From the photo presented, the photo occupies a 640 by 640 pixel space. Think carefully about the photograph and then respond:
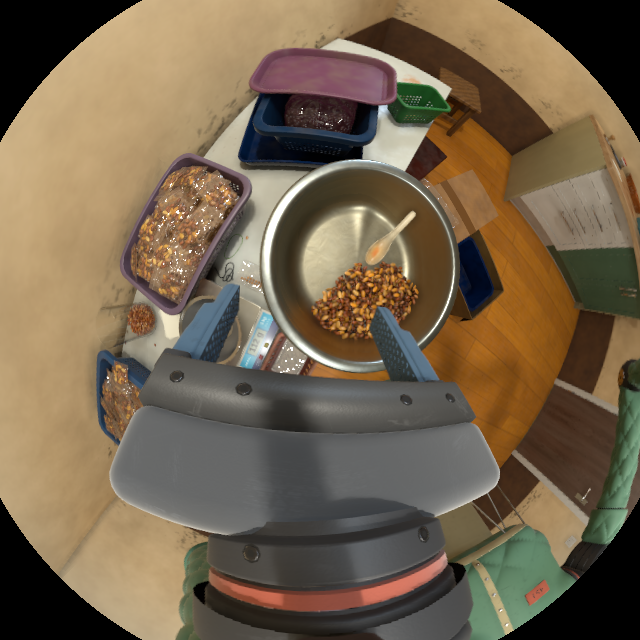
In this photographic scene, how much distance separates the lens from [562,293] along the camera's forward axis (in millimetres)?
1124

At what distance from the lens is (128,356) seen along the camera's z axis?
523 millimetres

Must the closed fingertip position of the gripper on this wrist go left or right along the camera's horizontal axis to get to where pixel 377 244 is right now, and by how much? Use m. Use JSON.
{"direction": "right", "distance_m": 0.145}

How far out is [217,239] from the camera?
0.381 meters

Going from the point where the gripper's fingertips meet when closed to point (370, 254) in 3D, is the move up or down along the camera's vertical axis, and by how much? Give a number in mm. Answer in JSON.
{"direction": "up", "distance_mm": 149}

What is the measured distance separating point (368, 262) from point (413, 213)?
6.34 inches

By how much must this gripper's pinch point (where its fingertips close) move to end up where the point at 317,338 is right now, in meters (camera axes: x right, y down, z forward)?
(0.003, 0.046, 0.288)

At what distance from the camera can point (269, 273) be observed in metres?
0.356

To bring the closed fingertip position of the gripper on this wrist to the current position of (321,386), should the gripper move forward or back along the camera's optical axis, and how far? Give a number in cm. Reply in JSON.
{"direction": "back", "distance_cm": 8.8}

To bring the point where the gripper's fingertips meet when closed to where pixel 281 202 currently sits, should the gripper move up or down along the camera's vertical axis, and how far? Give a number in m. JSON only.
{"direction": "up", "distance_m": 0.189}

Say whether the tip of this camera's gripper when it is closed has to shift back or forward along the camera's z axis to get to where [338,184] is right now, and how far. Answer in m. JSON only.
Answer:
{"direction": "forward", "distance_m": 0.229}

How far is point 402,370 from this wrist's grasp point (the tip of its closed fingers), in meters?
0.076

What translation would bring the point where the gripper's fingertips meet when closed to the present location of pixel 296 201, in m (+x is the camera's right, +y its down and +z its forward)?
(-0.033, -0.196, 0.190)

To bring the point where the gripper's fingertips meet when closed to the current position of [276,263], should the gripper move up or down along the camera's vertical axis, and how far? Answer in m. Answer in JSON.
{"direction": "up", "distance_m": 0.091}

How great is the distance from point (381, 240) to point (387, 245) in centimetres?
1.9

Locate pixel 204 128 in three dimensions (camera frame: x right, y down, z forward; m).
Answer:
(-0.317, -0.525, 0.382)

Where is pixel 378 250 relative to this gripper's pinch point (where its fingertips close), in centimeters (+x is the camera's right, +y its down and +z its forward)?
(14.9, -15.9, 34.8)

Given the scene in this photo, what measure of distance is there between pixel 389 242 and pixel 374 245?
0.037 metres

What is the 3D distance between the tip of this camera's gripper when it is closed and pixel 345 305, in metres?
0.365

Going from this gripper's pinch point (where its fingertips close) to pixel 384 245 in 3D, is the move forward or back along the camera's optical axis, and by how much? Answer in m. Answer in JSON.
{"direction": "forward", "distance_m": 0.341}
